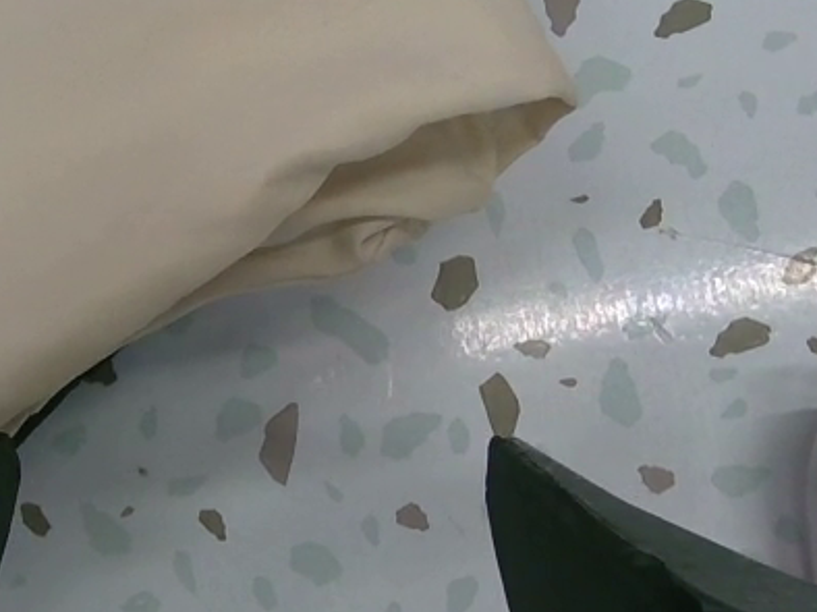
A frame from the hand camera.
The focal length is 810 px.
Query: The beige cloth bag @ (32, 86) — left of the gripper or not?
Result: Yes
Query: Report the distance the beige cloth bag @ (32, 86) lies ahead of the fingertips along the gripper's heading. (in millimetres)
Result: Approximately 45 mm.
